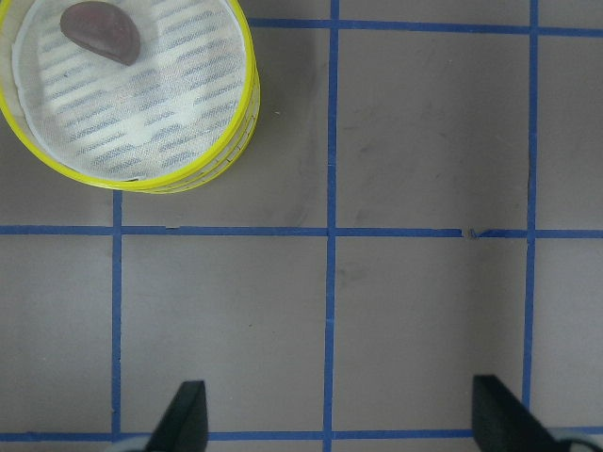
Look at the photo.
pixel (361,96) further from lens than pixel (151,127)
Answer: yes
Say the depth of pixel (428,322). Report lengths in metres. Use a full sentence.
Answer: From the viewpoint of this photo, pixel (428,322) is 0.514 m away.
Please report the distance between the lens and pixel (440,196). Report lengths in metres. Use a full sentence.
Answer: Pixel (440,196) lies at roughly 0.510 m from the camera.
